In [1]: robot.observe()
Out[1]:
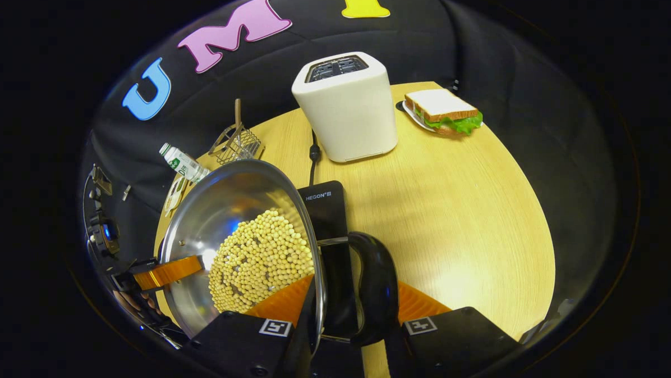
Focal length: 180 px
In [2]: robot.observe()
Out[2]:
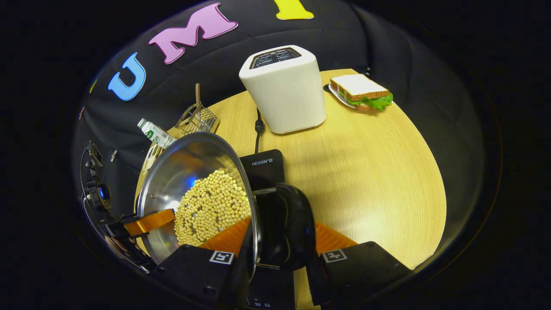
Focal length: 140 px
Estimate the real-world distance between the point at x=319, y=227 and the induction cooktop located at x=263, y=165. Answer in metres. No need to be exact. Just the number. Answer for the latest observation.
0.13

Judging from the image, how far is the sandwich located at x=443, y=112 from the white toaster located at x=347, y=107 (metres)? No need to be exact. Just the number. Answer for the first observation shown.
0.16

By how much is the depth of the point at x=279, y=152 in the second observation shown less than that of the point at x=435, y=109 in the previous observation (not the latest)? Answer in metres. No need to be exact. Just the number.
0.03

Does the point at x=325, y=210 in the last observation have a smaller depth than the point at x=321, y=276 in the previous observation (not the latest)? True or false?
False

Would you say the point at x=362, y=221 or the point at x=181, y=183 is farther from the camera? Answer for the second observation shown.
point at x=181, y=183

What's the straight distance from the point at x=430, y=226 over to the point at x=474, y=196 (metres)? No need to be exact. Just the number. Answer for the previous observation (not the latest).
0.08

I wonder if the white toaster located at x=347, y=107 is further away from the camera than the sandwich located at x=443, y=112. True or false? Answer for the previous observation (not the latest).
False

